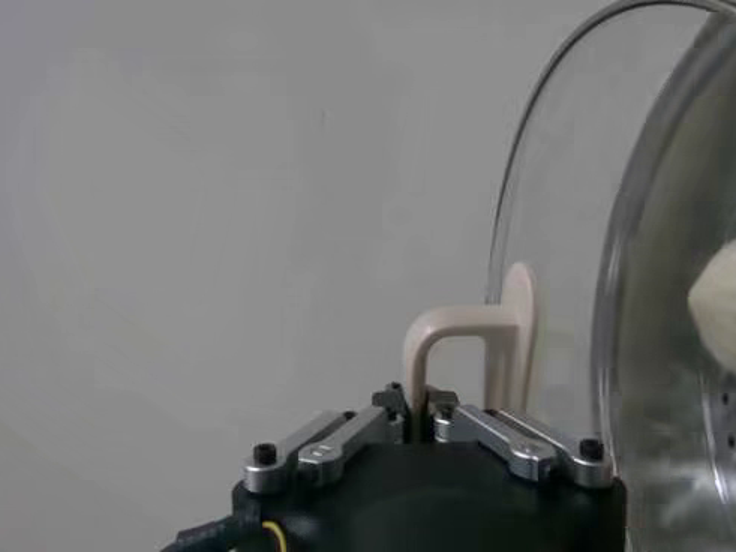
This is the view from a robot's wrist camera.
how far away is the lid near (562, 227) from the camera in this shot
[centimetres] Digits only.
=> 48.3
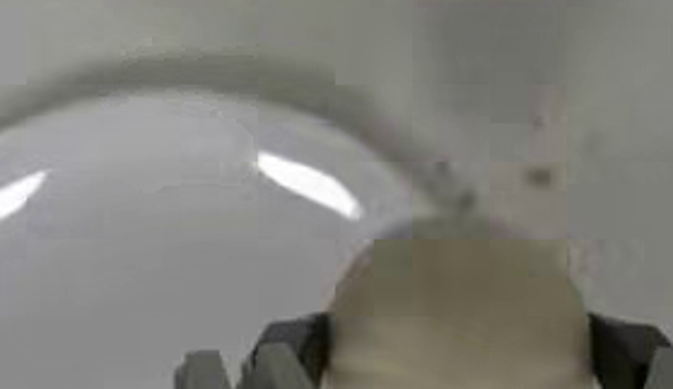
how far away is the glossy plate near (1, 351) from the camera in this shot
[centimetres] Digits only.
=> 35.9
